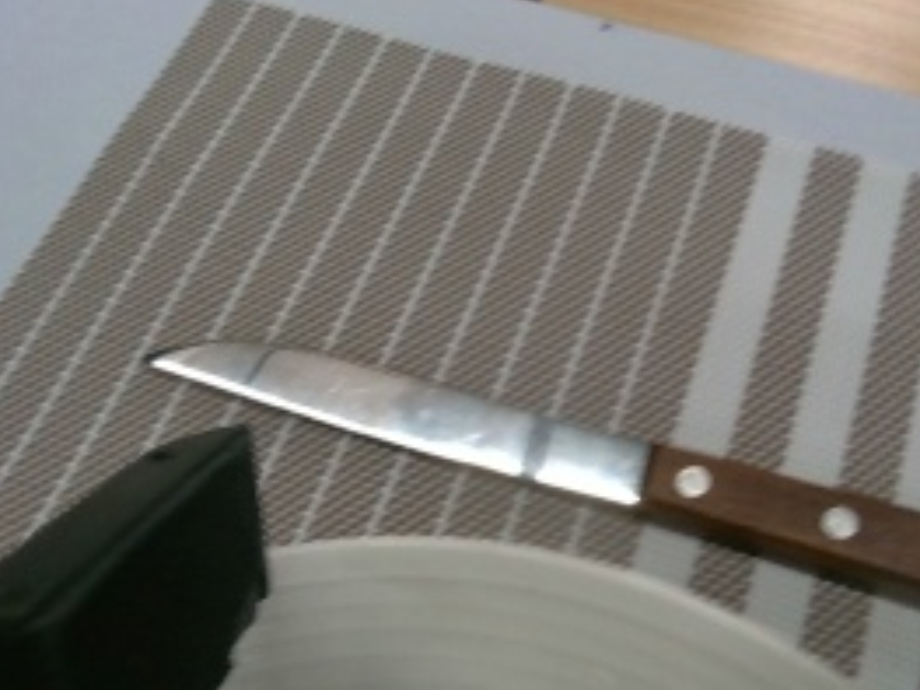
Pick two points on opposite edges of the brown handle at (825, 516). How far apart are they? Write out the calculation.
Physical size ≈ 1.3 cm
Edge pixels: (813, 561), (832, 490)
Size in pixels = √((832 - 813)² + (561 - 490)²) = 73 px
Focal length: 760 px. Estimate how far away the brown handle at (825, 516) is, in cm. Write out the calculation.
Depth = focal length × physical size / size in pixels = 760 × 1.3 / 73 = 13.5 cm
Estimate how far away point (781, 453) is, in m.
0.153
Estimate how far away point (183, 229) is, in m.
0.176
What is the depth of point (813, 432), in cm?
15.4
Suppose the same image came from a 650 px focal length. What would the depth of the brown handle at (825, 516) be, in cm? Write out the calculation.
Depth = focal length × physical size / size in pixels = 650 × 1.3 / 73 = 11.6 cm
